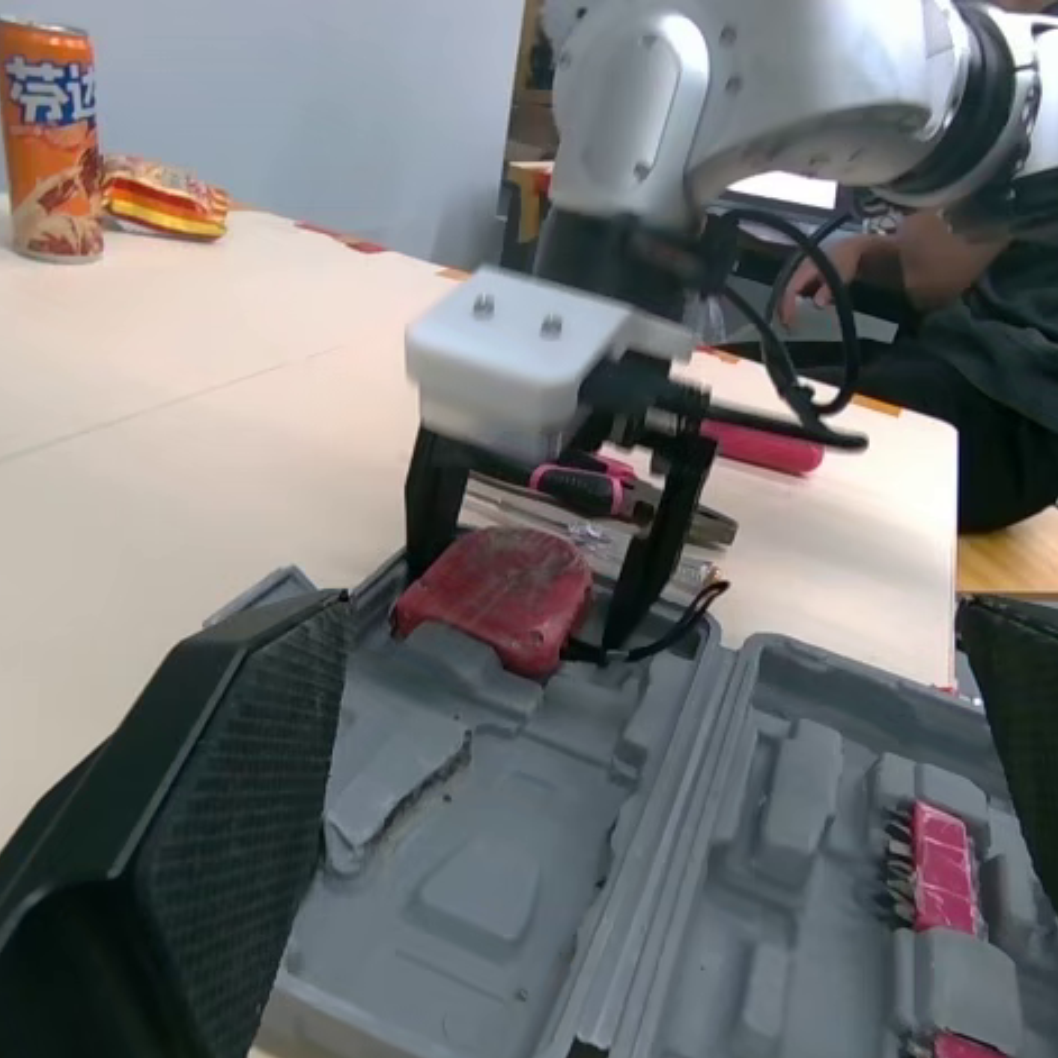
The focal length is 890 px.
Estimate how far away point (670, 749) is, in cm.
26.0
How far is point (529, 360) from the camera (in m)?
0.21
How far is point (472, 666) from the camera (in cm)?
27.1
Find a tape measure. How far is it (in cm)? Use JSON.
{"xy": [497, 594], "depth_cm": 30.2}
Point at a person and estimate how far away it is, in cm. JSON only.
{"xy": [1025, 290], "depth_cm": 93.0}
